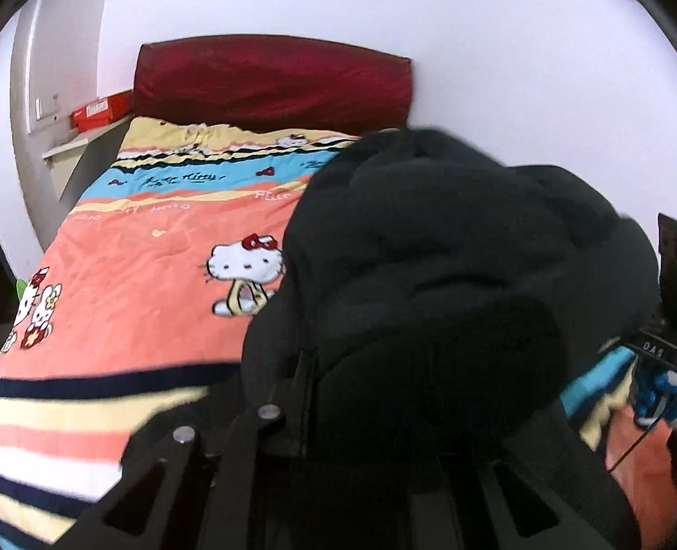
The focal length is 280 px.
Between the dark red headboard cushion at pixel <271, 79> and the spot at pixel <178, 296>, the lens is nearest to the spot at pixel <178, 296>.
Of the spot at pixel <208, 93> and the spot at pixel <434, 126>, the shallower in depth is the spot at pixel <208, 93>.
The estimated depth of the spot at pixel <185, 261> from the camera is 42.8 cm.
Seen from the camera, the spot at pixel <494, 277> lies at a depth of 11.5 cm.
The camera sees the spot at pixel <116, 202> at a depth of 56.5 cm.
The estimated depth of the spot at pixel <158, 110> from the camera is 89.1 cm.
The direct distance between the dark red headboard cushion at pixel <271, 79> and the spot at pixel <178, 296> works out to 114.5 cm.
